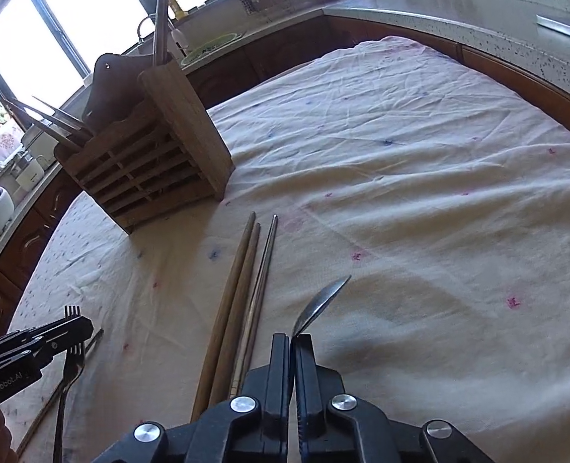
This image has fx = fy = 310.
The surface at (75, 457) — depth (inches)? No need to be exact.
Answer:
6
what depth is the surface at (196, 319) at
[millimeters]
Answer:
191
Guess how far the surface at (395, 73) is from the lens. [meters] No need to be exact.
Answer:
0.34
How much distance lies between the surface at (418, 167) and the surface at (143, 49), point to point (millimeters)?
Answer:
1878
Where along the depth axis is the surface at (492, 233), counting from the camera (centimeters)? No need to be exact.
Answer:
14
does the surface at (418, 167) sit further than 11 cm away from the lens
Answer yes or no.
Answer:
yes
